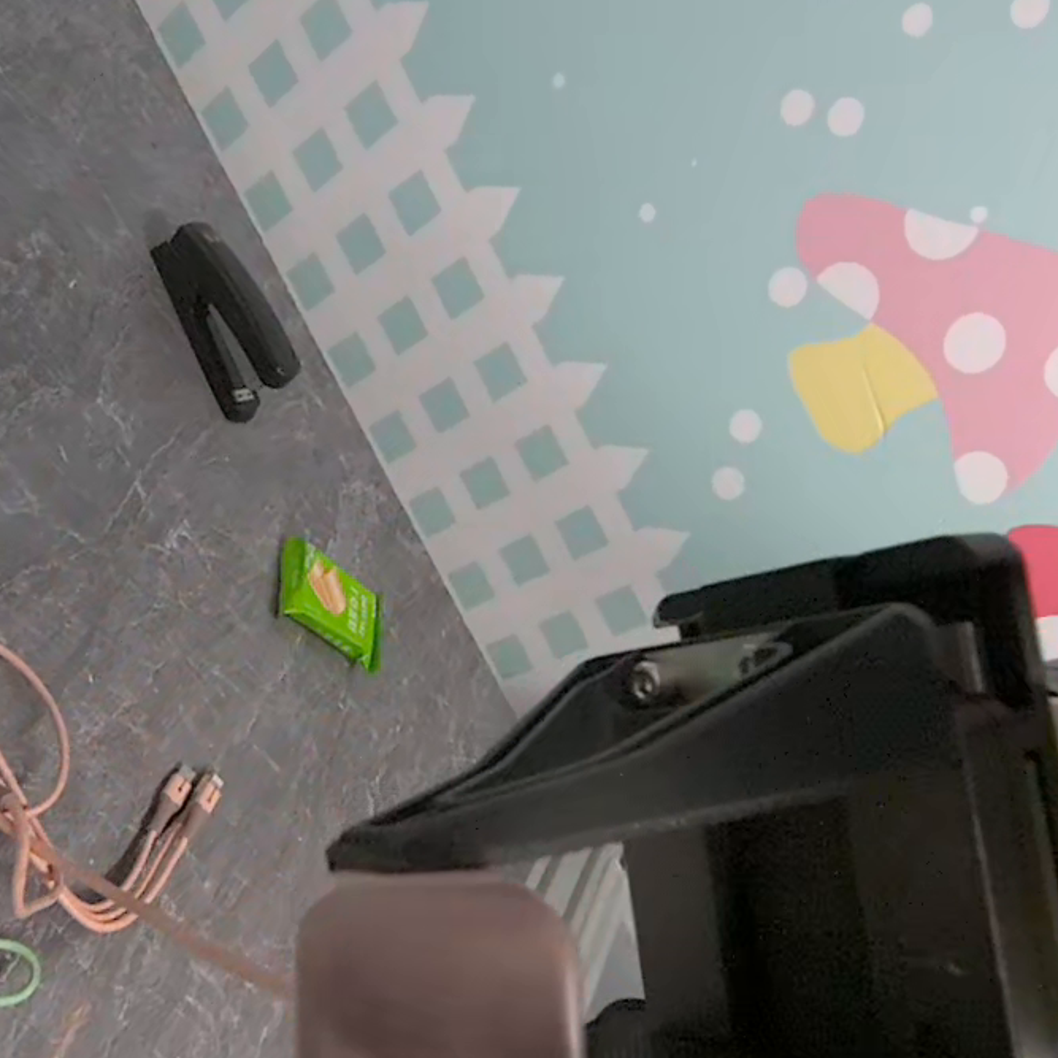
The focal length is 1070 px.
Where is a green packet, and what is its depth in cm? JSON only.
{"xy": [321, 594], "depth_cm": 60.5}
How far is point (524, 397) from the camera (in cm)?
73.2
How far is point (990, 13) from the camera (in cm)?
56.8
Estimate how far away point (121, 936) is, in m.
0.437
